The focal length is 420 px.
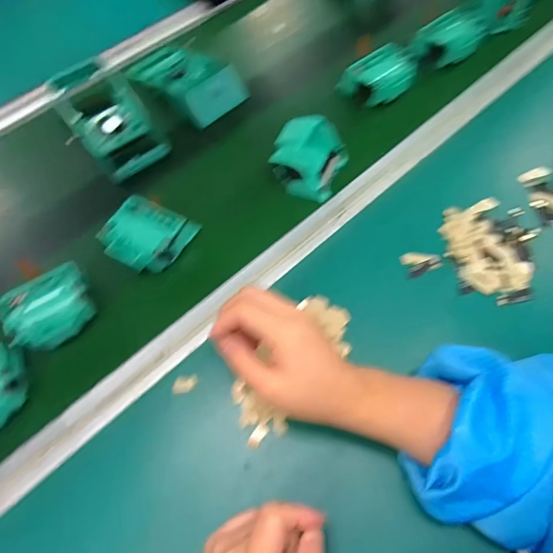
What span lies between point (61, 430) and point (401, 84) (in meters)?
0.556

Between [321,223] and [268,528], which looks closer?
[268,528]

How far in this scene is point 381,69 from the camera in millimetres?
543

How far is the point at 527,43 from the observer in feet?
1.918

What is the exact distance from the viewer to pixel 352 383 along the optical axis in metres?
0.333

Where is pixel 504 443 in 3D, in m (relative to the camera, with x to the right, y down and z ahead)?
(0.157, 0.115, 0.287)

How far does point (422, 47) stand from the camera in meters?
0.576

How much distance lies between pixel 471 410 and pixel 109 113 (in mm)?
539

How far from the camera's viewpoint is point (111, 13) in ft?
2.672

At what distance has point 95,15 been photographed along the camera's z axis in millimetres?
806

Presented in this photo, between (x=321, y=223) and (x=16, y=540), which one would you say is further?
(x=321, y=223)

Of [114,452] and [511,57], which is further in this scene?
[511,57]

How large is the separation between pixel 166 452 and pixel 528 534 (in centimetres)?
29.0

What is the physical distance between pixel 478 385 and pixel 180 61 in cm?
57.1

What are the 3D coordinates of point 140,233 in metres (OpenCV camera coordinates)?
(-0.145, -0.046, 0.441)

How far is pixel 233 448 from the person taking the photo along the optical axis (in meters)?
0.372

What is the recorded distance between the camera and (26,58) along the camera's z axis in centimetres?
78.1

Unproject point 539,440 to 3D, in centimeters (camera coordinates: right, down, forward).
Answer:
(18.3, 11.4, 29.0)

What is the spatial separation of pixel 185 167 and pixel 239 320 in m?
0.334

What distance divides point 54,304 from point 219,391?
0.183 meters

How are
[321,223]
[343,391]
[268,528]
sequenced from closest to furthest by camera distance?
[268,528] < [343,391] < [321,223]

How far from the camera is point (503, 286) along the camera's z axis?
0.435 m

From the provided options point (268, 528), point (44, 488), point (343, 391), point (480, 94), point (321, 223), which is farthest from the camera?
point (480, 94)
